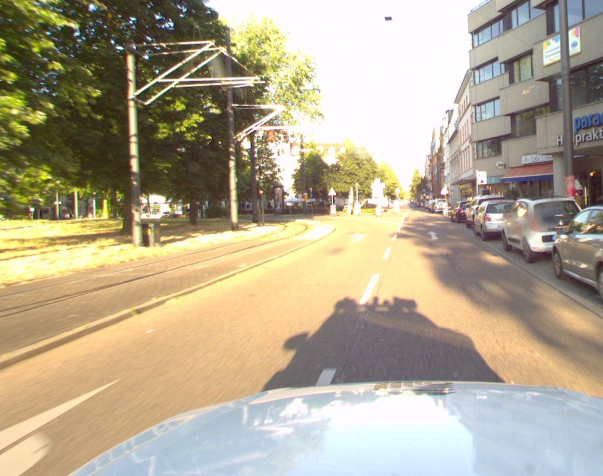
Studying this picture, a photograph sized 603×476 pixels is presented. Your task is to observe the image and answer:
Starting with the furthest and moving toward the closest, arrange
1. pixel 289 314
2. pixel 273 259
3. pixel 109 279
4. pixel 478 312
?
pixel 273 259, pixel 109 279, pixel 289 314, pixel 478 312

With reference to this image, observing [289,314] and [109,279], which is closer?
[289,314]

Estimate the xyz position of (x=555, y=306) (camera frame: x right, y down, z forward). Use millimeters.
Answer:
(3720, 1021, 6570)

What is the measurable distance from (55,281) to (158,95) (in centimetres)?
1115

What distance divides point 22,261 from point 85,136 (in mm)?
7168

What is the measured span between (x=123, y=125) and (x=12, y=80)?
8786mm

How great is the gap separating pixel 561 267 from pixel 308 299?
4729 mm

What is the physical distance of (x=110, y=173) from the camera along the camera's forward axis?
2537cm

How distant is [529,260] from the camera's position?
428 inches

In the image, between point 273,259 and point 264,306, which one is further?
point 273,259

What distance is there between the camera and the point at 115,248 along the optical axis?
1969 cm

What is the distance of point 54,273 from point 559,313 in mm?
11297

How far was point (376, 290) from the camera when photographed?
28.5 feet

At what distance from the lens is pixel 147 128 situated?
21.6m

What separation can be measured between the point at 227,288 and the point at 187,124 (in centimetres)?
1457

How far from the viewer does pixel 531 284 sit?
8.35 metres

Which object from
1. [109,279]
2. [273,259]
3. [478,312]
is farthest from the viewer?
[273,259]

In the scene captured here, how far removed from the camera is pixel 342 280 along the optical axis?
1002 cm

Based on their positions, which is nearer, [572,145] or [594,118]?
[572,145]

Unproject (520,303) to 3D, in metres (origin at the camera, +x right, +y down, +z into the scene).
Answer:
(3.31, 1.00, 6.86)

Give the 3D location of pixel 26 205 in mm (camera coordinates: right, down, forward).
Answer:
(-7260, -981, 15375)

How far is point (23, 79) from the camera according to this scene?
1473 centimetres

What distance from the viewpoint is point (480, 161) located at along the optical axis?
158ft
